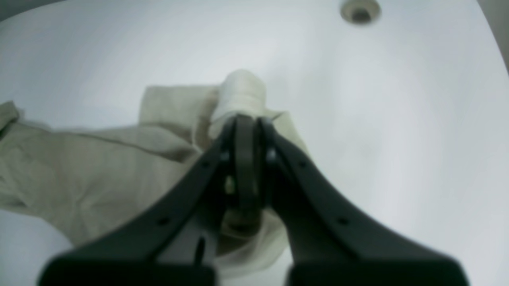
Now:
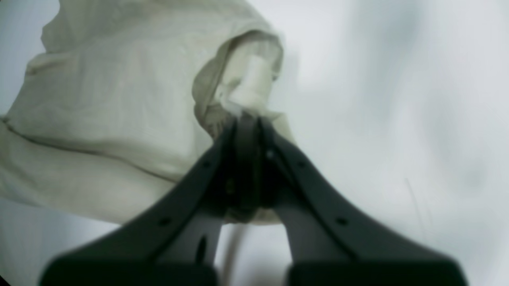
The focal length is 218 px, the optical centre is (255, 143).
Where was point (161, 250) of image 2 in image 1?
on the gripper
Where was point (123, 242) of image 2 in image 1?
on the gripper
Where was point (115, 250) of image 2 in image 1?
on the gripper
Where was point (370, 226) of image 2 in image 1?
on the gripper
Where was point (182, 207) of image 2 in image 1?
on the gripper
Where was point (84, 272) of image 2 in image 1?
on the gripper
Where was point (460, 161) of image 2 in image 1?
out of view
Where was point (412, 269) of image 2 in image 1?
on the gripper
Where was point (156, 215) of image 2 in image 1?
on the gripper
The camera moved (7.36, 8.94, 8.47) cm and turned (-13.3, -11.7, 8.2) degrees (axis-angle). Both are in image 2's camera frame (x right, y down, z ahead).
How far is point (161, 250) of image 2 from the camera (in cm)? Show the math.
Same point in image 1: it moves with the camera, so can't triangulate
Depth ≈ 5.0 cm
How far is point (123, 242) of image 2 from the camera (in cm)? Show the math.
Same point in image 1: it moves with the camera, so can't triangulate
Depth ≈ 5.1 cm
